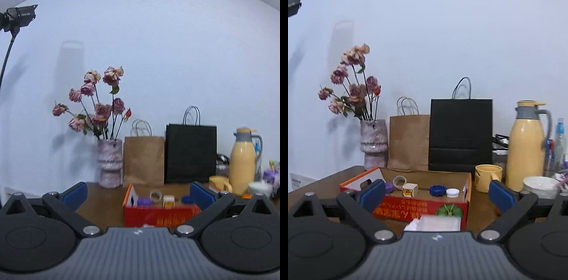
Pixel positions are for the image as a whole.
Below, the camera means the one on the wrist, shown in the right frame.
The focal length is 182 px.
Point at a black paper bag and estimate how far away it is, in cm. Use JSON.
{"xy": [460, 133], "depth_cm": 71.3}
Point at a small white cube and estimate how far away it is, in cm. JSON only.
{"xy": [410, 189], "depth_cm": 53.5}
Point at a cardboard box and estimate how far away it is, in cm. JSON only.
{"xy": [413, 204], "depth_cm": 37.7}
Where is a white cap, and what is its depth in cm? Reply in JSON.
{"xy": [452, 192], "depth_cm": 55.1}
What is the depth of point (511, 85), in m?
0.761
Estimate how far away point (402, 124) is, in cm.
82.1
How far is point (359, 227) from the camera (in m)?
0.060
